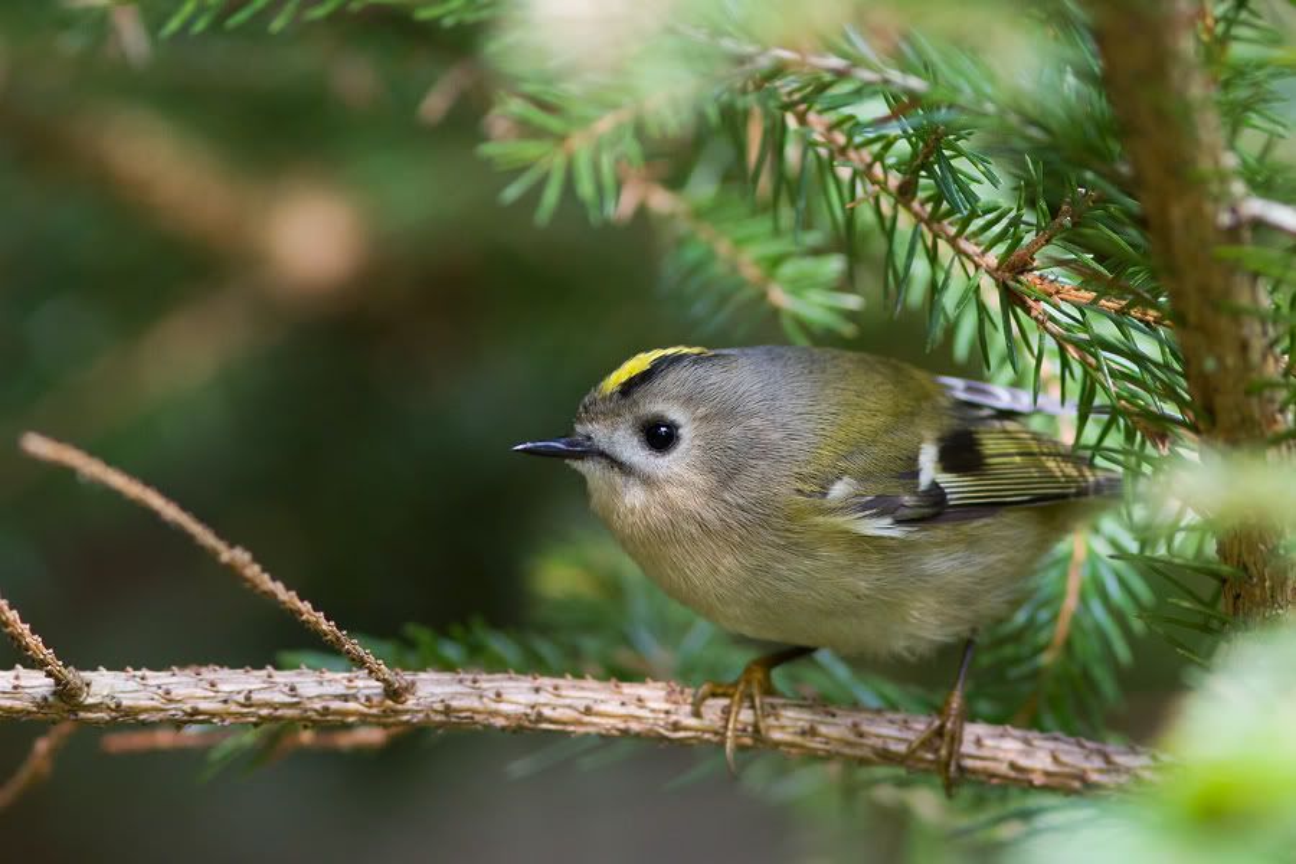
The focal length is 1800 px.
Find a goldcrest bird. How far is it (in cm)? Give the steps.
Position in the image: (825, 501)
Endpoints: (519, 445), (1050, 545)
Size in pixels = sqrt((1050 - 519)^2 + (545 - 445)^2) = 540 px
Physical size ≈ 6.7 cm
Distance from the camera = focal length * physical size / size in pixels = 1800 * 6.7 / 540 = 22.3 cm
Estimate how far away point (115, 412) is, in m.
0.249
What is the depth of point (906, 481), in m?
0.226
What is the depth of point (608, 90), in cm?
19.7
